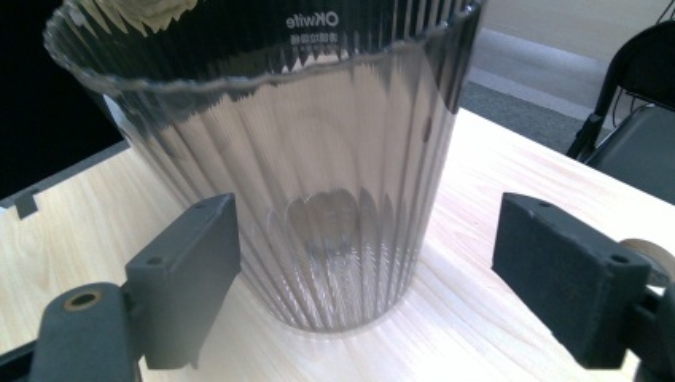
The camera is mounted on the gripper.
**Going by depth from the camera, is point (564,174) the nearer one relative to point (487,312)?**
No.

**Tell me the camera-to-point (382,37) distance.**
0.260 metres.

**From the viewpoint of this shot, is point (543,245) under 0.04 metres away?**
No.

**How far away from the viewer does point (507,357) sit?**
0.271 metres.

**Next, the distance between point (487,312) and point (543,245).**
0.249 metres.

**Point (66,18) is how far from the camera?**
0.163 metres.

